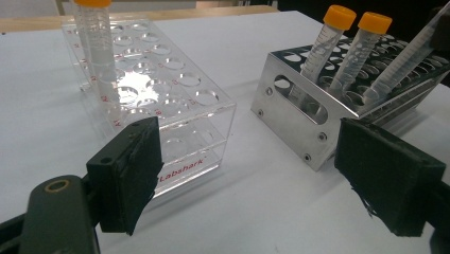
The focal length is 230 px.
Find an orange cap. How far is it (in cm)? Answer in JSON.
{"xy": [376, 22], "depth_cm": 17.3}
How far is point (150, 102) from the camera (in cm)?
14.9
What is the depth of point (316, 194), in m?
0.204
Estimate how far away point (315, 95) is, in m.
0.195
